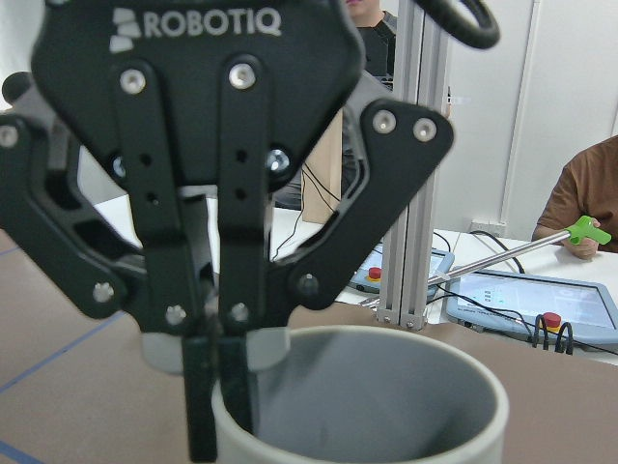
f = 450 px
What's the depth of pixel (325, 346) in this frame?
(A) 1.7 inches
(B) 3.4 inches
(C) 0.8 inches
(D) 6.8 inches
(D) 6.8 inches
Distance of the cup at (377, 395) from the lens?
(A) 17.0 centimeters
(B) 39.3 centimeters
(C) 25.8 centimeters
(A) 17.0 centimeters
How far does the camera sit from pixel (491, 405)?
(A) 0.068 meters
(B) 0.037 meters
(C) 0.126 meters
(C) 0.126 meters
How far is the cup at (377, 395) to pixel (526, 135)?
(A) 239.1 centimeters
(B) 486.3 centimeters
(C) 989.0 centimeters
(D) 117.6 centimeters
(A) 239.1 centimeters
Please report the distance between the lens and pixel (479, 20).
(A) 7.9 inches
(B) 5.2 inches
(B) 5.2 inches
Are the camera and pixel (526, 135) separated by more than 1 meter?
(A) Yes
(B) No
(A) Yes
